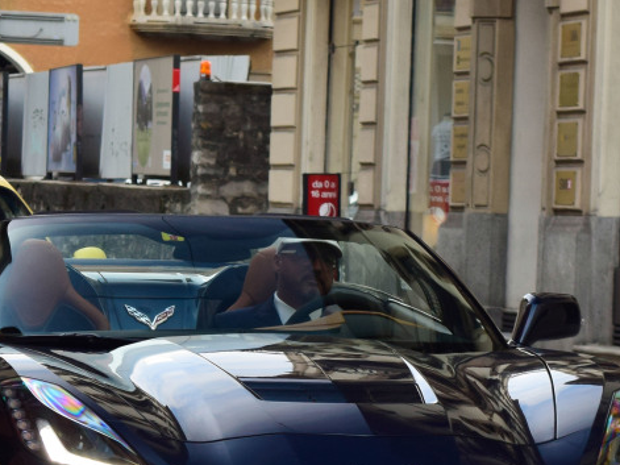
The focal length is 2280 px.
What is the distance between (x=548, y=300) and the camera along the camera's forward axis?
23.4 feet

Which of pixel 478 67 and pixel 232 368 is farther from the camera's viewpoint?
pixel 478 67

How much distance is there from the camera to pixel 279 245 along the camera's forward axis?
727 cm

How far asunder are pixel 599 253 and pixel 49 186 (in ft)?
44.6

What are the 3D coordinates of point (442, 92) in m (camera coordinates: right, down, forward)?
(1.47, -1.54, 25.18)

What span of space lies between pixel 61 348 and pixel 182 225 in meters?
0.86

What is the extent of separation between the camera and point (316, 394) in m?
5.97

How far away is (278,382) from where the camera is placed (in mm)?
6072

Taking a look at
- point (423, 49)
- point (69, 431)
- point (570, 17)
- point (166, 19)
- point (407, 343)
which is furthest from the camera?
point (166, 19)

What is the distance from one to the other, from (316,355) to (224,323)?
21.7 inches

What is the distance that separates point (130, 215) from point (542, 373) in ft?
5.67

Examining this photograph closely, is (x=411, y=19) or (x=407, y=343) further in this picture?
(x=411, y=19)

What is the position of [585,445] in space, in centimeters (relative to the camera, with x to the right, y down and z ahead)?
(71, 55, 587)

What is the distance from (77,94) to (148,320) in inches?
1026

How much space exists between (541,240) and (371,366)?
624 inches

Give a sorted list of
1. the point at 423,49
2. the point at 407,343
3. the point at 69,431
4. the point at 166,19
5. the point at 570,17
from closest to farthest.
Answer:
the point at 69,431 → the point at 407,343 → the point at 570,17 → the point at 423,49 → the point at 166,19

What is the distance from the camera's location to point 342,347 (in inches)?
262

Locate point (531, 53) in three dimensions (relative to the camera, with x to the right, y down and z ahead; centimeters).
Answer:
(230, -186, 2370)

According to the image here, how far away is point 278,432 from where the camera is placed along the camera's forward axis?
225 inches

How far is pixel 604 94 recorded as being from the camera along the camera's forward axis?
2113 cm

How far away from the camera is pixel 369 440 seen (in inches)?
225

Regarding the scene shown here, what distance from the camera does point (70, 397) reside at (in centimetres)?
590
